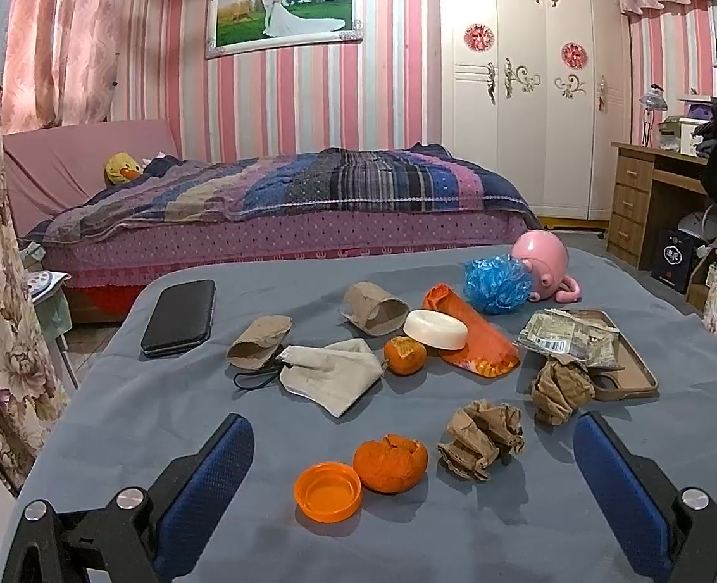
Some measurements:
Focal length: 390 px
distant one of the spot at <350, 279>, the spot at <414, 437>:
spot at <350, 279>
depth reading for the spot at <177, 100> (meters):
2.9
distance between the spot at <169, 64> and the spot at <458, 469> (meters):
3.7
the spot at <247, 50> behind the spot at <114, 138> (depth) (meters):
0.6
